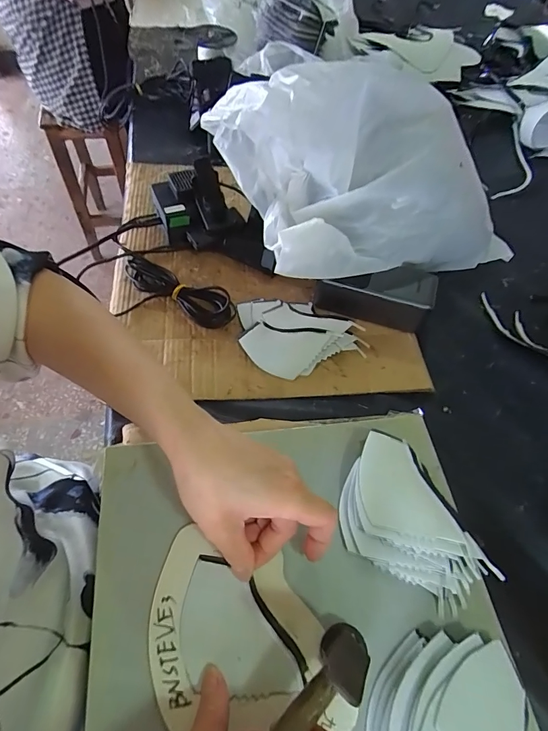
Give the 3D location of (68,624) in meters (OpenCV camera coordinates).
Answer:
(-0.172, 0.216, 0.302)

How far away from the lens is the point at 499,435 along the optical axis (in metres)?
0.412

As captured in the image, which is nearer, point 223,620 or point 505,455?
point 223,620

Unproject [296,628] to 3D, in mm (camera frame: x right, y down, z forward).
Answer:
(16, 185, 262)

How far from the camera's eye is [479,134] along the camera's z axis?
759 mm

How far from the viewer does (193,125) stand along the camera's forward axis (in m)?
0.647

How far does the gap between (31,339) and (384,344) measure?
14.26 inches

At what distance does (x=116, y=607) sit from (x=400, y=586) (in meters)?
0.209

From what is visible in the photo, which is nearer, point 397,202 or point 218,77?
point 397,202

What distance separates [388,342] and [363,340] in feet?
0.098

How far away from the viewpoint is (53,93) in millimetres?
1006

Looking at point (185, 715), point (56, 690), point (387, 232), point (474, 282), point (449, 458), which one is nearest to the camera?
point (185, 715)

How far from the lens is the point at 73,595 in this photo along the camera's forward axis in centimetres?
31.7

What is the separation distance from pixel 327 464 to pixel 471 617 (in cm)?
14.8

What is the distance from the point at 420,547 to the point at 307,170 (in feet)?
1.324

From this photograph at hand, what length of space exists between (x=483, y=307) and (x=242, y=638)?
0.470 m

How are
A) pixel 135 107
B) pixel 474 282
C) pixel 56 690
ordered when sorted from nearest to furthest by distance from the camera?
pixel 56 690, pixel 474 282, pixel 135 107

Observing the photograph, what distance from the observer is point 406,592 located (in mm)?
283

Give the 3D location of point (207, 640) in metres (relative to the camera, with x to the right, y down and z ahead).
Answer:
(-0.045, 0.189, 0.252)

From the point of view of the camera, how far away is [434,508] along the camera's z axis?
302mm

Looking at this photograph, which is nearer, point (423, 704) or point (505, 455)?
point (423, 704)

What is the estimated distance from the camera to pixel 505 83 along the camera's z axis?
0.809m

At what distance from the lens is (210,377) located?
41.3 centimetres
